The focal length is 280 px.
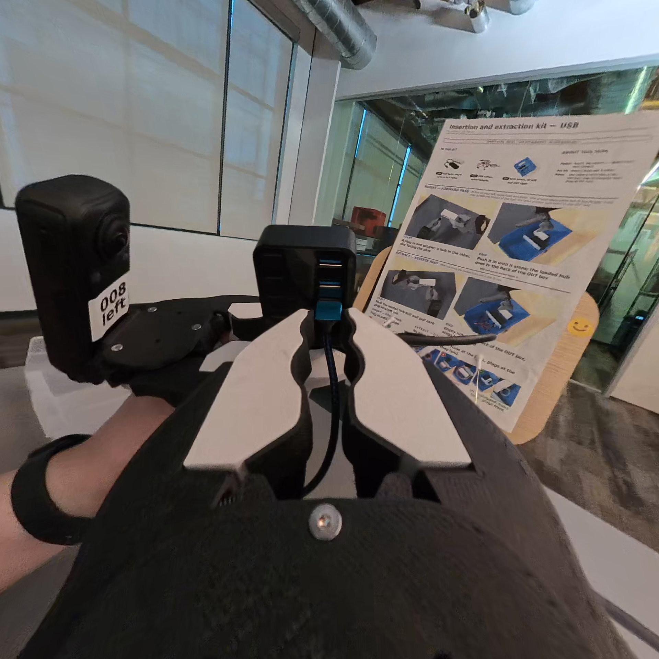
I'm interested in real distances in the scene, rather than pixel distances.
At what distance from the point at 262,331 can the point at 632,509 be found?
2.313 meters

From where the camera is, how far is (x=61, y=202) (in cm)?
11.5

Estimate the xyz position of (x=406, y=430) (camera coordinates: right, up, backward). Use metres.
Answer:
(0.020, -0.026, -0.071)

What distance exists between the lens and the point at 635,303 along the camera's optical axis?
4400 millimetres

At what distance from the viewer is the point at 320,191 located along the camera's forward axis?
3.483m

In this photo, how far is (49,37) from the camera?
1752 millimetres

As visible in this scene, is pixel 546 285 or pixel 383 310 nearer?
pixel 546 285

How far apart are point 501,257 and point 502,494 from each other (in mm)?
440

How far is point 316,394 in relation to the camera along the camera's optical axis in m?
0.612

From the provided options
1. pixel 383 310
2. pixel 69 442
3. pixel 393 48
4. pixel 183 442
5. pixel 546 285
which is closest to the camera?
pixel 183 442

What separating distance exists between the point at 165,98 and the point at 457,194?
2.937m

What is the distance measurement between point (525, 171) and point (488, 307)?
20.5 centimetres

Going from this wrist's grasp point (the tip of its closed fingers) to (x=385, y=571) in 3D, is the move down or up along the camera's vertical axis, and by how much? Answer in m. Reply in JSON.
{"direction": "down", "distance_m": 0.046}

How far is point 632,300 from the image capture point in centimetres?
444.0

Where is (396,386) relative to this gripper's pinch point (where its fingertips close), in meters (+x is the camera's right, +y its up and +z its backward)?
(0.021, -0.025, 0.061)

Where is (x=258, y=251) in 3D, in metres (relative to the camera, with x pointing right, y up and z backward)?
(-0.035, 0.038, -0.136)

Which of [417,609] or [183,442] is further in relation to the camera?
[183,442]

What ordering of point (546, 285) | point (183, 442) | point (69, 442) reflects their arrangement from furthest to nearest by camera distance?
point (546, 285), point (69, 442), point (183, 442)

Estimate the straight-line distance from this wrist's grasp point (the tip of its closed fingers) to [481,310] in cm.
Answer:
35.8

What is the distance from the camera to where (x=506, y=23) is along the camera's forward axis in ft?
6.785

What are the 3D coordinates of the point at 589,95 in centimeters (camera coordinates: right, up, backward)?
(264.6, 238.3, -281.7)

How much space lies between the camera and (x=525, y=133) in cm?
41.3

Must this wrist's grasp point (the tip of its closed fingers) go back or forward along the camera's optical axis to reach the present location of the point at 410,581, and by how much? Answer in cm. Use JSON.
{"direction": "back", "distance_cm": 10.2}

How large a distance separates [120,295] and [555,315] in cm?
46.9

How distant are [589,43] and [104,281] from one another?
3096mm

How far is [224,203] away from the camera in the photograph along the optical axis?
2.942 metres

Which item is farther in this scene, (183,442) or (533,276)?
(533,276)
